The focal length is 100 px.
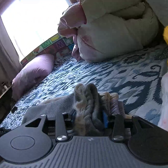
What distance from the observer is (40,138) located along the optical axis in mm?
51

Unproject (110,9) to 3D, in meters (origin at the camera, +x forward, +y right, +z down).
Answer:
(0.302, 0.104, -0.316)

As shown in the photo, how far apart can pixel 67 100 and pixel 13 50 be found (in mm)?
1718

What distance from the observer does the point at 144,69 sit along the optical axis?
10.56 inches

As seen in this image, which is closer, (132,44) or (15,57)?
(132,44)

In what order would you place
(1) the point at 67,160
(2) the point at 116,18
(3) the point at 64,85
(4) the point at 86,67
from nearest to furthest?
(1) the point at 67,160 → (2) the point at 116,18 → (3) the point at 64,85 → (4) the point at 86,67

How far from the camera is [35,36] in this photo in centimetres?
124.5

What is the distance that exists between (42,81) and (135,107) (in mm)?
888

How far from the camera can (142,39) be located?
1.105 ft

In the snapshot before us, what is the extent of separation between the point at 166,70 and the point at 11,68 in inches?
75.68

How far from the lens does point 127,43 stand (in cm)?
37.4

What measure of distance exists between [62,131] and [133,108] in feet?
0.559

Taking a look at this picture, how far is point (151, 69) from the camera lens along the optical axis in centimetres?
24.5

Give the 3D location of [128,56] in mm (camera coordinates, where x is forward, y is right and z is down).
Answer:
(412, 213, -137)

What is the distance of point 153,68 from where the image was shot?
24.6 cm

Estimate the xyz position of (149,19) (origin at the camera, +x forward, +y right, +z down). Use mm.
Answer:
(277, 282, -292)

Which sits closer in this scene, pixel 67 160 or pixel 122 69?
pixel 67 160

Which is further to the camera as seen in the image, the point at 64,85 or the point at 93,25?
the point at 64,85

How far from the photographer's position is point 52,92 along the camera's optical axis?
51.3 cm

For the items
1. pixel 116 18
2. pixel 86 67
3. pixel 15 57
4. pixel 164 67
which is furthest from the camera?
pixel 15 57

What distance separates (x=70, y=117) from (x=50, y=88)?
1.801 feet

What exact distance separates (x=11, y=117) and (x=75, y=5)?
0.879m

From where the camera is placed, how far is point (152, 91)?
185 mm
